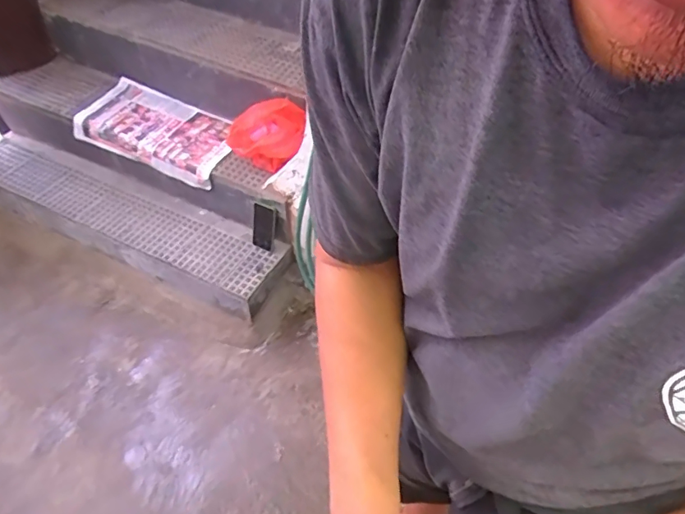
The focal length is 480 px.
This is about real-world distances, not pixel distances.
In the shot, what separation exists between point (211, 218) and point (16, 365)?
78.6 cm

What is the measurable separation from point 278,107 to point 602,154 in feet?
4.387

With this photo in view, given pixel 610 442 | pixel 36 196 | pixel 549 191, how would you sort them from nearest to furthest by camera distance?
pixel 549 191, pixel 610 442, pixel 36 196

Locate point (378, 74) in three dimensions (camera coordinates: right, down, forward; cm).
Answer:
(2.0, -10.1, 26.8)

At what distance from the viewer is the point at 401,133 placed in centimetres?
27.9

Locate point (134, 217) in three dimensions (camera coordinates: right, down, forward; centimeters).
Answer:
(-72.6, -13.9, 168.8)

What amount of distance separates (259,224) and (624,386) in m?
1.364

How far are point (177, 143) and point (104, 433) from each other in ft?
3.057

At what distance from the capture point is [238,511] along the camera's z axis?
4.245 ft

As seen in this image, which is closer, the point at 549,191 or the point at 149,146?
the point at 549,191

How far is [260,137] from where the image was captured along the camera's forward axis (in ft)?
4.744

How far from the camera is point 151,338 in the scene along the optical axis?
1694 mm

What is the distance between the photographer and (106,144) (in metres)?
1.679

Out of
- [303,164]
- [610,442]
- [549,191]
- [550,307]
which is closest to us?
[549,191]

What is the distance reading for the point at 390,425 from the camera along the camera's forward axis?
41.6cm

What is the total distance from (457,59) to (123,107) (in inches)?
65.77

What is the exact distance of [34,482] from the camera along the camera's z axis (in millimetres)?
1360

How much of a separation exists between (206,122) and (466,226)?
1.530 meters

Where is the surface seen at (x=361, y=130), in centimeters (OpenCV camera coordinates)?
(1.2, -8.0, 30.5)

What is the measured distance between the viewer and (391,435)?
0.414 meters

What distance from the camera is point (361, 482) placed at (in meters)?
0.403

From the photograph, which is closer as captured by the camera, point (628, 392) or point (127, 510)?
point (628, 392)

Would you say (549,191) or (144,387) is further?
(144,387)
